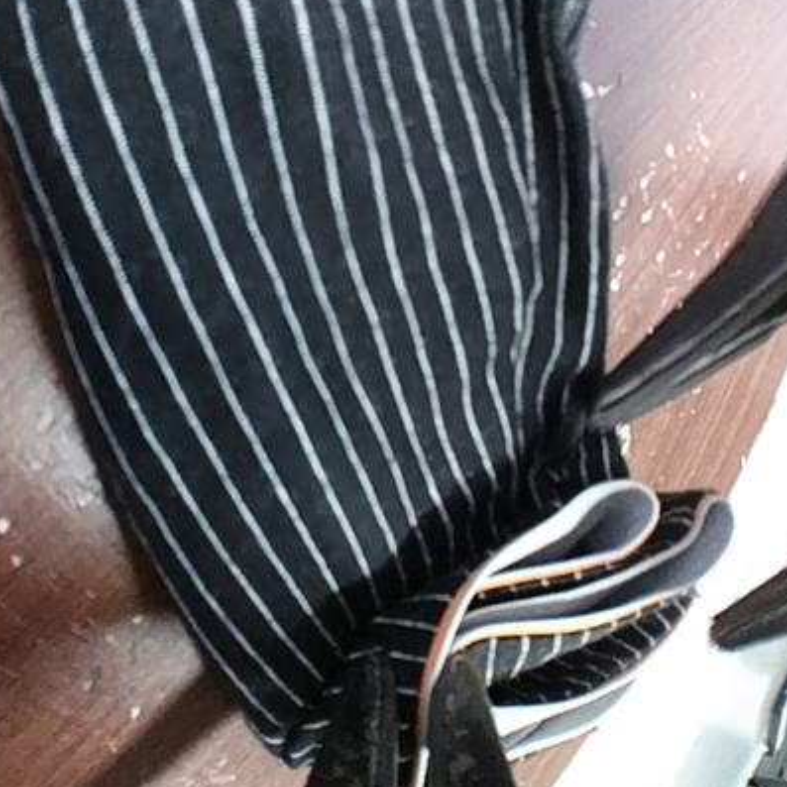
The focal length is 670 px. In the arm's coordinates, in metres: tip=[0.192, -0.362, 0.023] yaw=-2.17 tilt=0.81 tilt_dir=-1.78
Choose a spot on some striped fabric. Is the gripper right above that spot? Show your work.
Striped fabric: pixel (280, 66)
Where the gripper would land: (338, 635)
Offset right in the image ≈ -0.012 m
Offset up in the image ≈ 0.089 m
Image right, in the arm's axes = (cos(yaw), sin(yaw)) = (cos(-2.17), sin(-2.17)) = (-0.564, -0.826)
Image up, in the arm's axes = (-sin(yaw), cos(yaw)) = (0.826, -0.564)
Move = offset right · image right + offset up · image up = -0.012 · (-0.564, -0.826) + 0.089 · (0.826, -0.564) = (0.080, -0.040) m
Goal = tip + move = (0.192, -0.362) + (0.080, -0.040) = (0.272, -0.402) m
Length of the move = √(0.080² + (-0.040)²) = 0.089 m
Lined up (within 0.02 m)? 0.089 ≥ 0.02, so no
